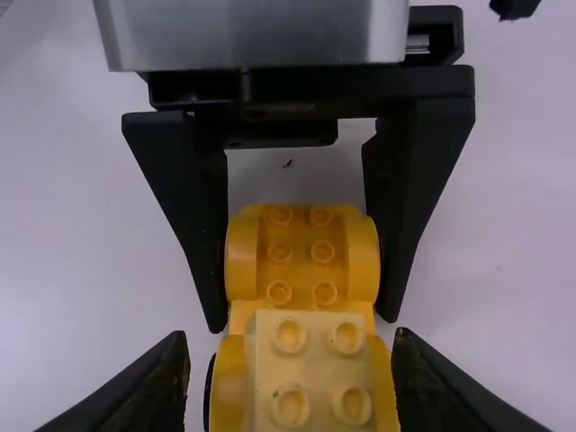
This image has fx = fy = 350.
Operator: The pale block seen at (311, 368) sideways from the fingers: how far? Tell me briefly.
Robot: Probably 0.2 in to the right.
